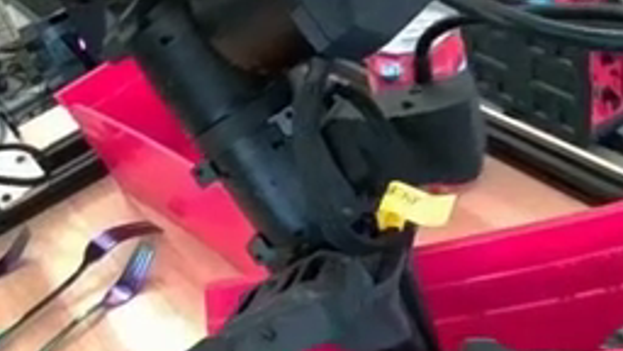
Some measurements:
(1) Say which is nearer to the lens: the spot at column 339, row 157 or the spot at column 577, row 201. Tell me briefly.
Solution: The spot at column 339, row 157 is in front.
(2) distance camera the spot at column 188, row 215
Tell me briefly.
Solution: It's 58.9 cm away.
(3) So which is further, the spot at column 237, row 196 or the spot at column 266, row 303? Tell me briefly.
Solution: Looks like the spot at column 237, row 196.
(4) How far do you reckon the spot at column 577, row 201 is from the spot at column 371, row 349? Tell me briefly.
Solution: Roughly 25.2 cm in a straight line.
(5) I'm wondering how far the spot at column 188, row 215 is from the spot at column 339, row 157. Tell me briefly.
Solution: Straight line: 29.1 cm.
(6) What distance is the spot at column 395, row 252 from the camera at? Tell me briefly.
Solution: That's 33.1 cm.
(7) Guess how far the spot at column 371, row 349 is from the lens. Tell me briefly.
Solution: Its depth is about 35.2 cm.
